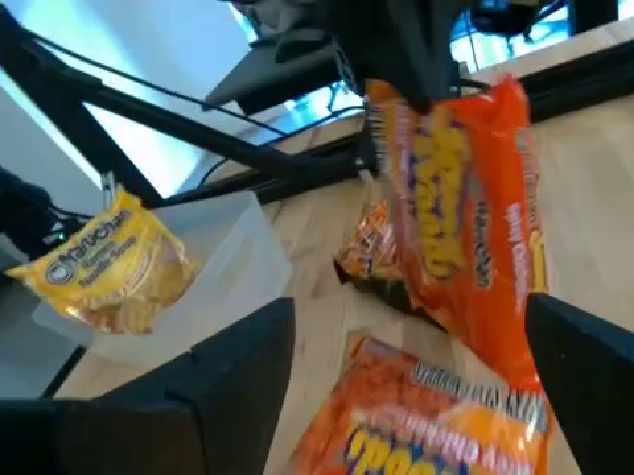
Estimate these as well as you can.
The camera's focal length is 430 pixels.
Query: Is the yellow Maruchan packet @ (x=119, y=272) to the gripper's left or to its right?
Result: My answer: left.
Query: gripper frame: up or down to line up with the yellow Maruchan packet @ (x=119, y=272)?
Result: For pointing at the yellow Maruchan packet @ (x=119, y=272), the required vertical shift in the tool frame is down.
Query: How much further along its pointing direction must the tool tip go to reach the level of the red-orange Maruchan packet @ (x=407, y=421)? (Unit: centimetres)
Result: Estimated 6.9 centimetres.
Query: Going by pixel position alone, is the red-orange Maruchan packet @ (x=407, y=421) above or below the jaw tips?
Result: The red-orange Maruchan packet @ (x=407, y=421) appears below the jaw tips in the 2D image.
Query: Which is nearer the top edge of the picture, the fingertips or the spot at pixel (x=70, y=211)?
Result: The spot at pixel (x=70, y=211) is closer to the top edge than the fingertips.
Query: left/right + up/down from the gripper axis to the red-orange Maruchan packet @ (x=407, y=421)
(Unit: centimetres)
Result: The gripper should go 0.6 centimetres right and 10.1 centimetres down.
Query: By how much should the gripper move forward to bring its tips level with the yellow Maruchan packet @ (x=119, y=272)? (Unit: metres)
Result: Approximately 0.261 metres.
